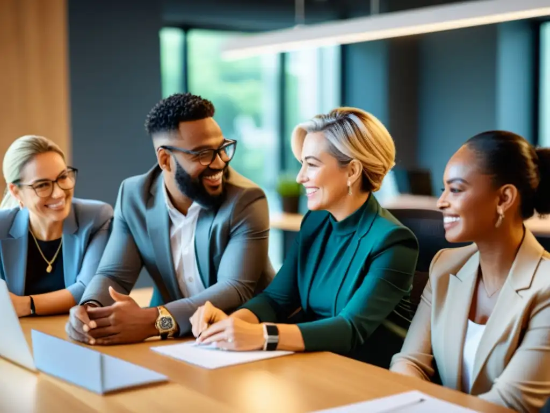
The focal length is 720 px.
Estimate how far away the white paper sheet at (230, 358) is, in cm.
184.0
